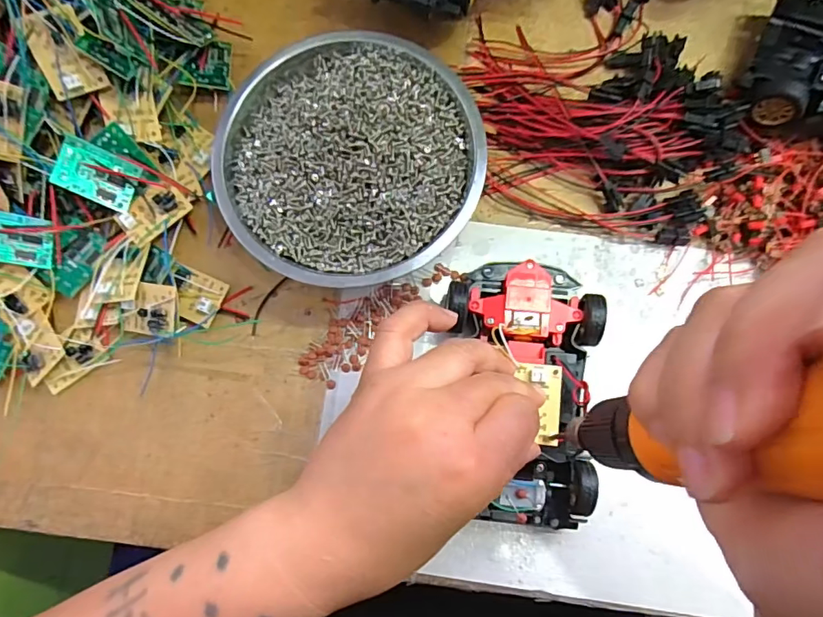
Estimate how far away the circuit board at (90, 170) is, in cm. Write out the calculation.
Opposite edges: (56, 158), (135, 193)
True span ≈ 5.0 cm
Span in pixels = √((135 − 56)² + (193 − 158)²) = 86 px
Focal length ≈ 510 px
Depth = focal length × true span / span in pixels = 510 × 5.0 / 86 = 29.7 cm
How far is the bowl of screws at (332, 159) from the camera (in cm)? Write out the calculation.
Opposite edges: (211, 159), (487, 159)
True span ≈ 15.9 cm
Span in pixels = 487 − 211 = 276 px
Depth = focal length × true span / span in pixels = 510 × 15.9 / 276 = 29.4 cm
